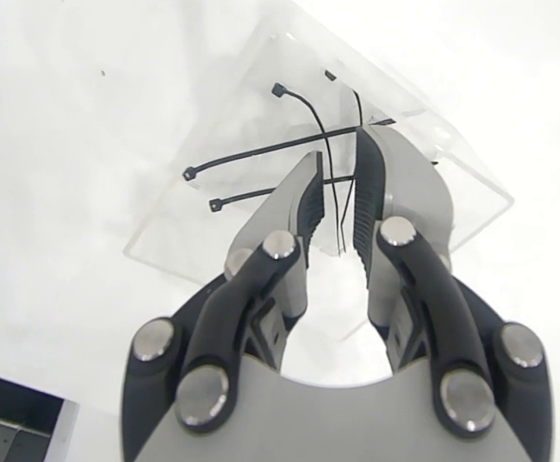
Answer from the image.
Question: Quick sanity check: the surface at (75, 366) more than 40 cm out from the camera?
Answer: No.

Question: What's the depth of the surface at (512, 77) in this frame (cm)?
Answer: Maybe 11.1 cm.

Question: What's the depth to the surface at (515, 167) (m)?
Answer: It's roughly 0.139 m from the lens.

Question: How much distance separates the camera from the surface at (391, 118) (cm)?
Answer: It's about 12.9 cm away.

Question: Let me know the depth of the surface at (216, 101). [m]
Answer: Depth: 0.132 m.

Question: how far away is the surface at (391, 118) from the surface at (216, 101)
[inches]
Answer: They're about 2.7 in apart.

